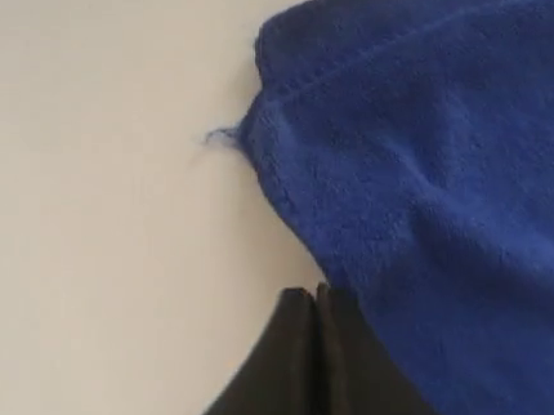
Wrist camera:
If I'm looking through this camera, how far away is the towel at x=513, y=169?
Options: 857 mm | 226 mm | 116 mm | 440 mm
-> 226 mm
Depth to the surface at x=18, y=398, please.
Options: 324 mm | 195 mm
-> 195 mm
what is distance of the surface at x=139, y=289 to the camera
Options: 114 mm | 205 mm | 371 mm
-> 205 mm
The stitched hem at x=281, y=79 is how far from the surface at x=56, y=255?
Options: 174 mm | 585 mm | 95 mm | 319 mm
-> 95 mm
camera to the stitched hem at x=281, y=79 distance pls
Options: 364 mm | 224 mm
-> 224 mm
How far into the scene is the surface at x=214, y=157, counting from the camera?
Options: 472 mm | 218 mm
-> 218 mm
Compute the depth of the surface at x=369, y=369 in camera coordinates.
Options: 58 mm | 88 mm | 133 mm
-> 88 mm
